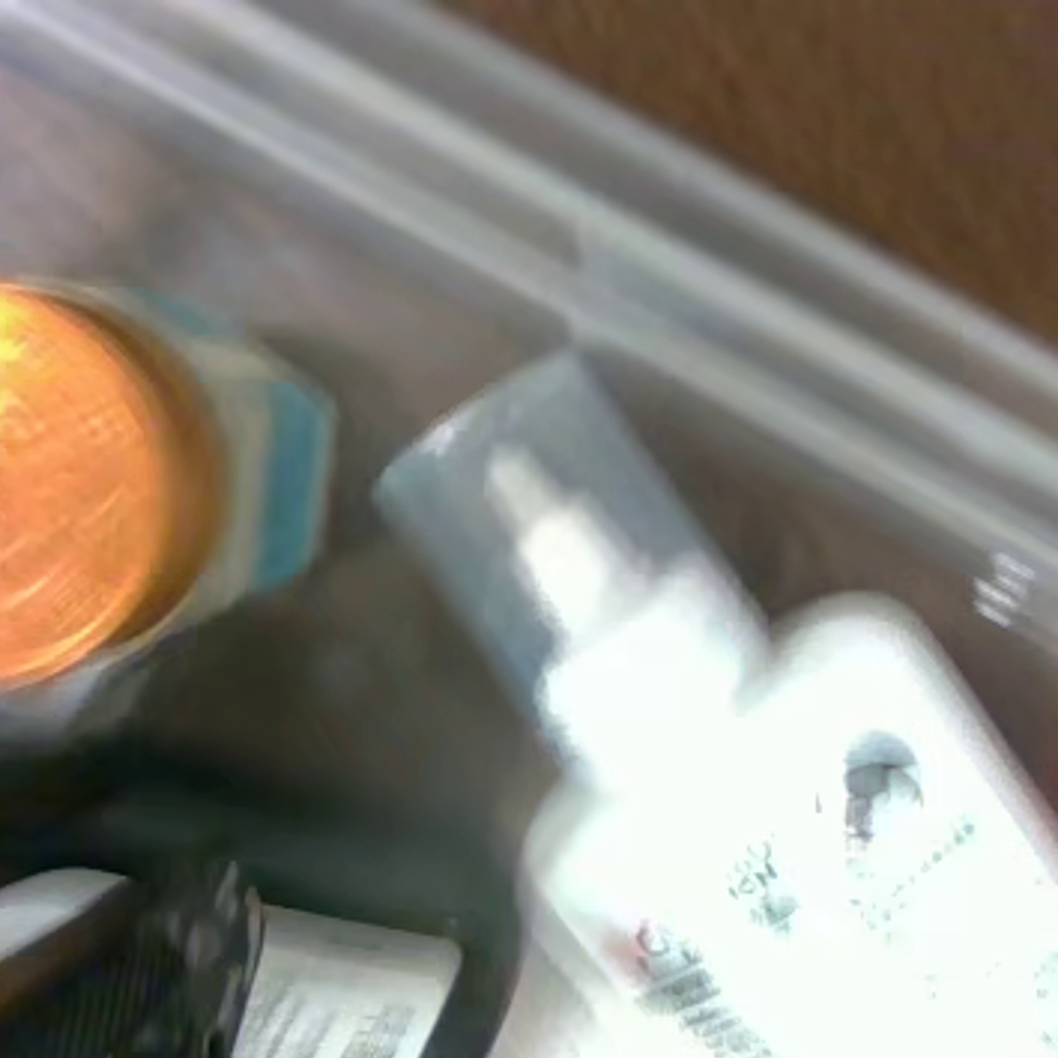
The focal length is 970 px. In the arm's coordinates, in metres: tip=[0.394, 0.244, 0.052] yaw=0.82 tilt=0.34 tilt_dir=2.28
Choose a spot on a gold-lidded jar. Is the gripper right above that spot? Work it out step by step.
Gold-lidded jar: pixel (13, 524)
Where the gripper would land: (658, 801)
Gap right in the image ≈ -0.062 m
Gap up in the image ≈ 0.036 m
Image right, in the arm's axes = (cos(yaw), sin(yaw)) = (cos(0.82), sin(0.82)) = (0.682, 0.731)
Image up, in the arm's axes = (-sin(yaw), cos(yaw)) = (-0.731, 0.682)
Move = gap right × image right + gap up × image up = -0.062 × (0.682, 0.731) + 0.036 × (-0.731, 0.682) = (-0.069, -0.021) m
Target = tip + move = (0.394, 0.244) + (-0.069, -0.021) = (0.325, 0.223) m
Distance to move = √((-0.069)² + (-0.021)²) = 0.072 m
Lined up (within 0.02 m)? 0.072 ≥ 0.02, so no
